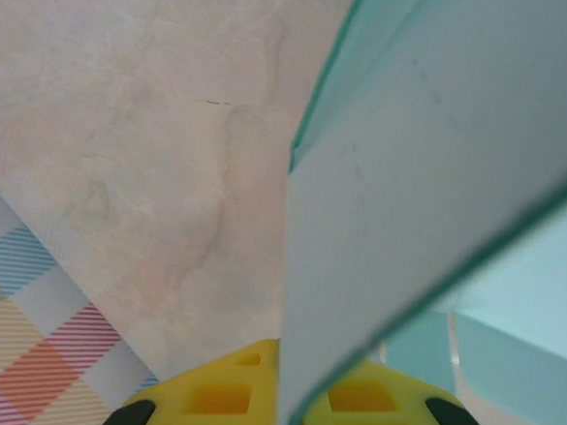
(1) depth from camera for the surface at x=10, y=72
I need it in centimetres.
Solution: Roughly 34.8 centimetres.
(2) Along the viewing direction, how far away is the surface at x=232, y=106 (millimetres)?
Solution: Roughly 221 millimetres.
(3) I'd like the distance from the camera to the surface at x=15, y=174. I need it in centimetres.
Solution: Roughly 49.2 centimetres.
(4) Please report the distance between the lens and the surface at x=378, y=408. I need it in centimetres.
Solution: Roughly 6.8 centimetres.
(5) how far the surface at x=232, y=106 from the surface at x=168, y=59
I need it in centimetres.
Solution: Roughly 5.1 centimetres.
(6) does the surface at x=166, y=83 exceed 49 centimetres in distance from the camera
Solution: No.
